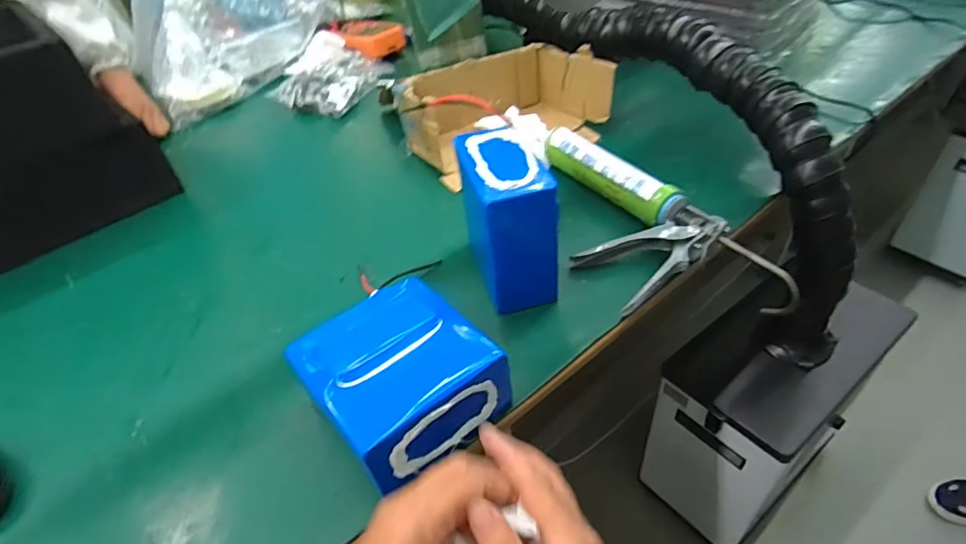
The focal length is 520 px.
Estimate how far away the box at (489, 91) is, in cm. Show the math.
Edges: (406, 140), (615, 79)
Physical size ≈ 34.2 cm
Size in pixels = √((615 − 406)² + (140 − 79)²) = 218 px
Depth = focal length × physical size / size in pixels = 520 × 34.2 / 218 = 81.6 cm
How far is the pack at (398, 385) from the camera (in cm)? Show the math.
Edges: (347, 444), (496, 343)
Physical size ≈ 16.1 cm
Size in pixels = √((496 − 347)² + (444 − 343)²) = 180 px
Depth = focal length × physical size / size in pixels = 520 × 16.1 / 180 = 46.5 cm
